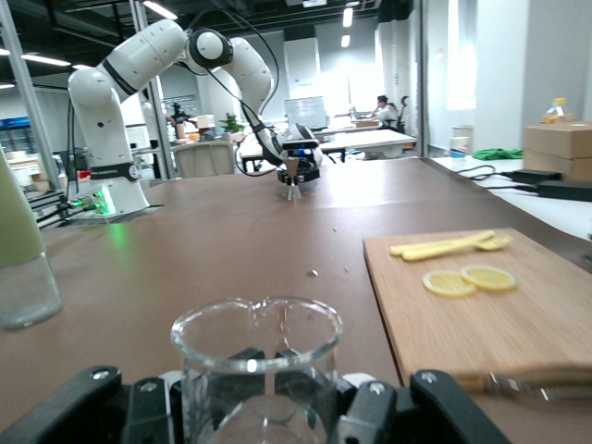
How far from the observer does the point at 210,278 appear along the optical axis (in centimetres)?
54.2

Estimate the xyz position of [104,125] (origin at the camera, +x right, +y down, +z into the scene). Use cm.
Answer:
(-52.1, -26.4, 95.2)

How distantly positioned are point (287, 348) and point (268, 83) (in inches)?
40.54

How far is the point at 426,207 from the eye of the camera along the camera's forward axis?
2.602 feet

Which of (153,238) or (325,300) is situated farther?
(153,238)

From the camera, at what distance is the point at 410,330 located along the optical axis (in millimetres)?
332

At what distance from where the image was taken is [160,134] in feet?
5.423

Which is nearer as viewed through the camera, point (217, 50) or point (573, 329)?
point (573, 329)

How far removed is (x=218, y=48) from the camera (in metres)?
1.007

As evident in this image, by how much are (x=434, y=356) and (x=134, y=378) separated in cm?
27.2

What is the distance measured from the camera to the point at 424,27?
1.385 m

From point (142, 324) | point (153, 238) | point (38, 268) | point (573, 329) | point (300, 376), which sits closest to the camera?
point (300, 376)

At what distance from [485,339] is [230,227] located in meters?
0.595

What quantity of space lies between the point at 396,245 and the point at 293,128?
0.728 m

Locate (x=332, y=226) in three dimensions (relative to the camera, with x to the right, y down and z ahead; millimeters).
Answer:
(70, 5, 736)

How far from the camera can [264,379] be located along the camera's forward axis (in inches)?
4.13

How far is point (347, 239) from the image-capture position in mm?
651

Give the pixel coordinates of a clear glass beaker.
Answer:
[256,365]
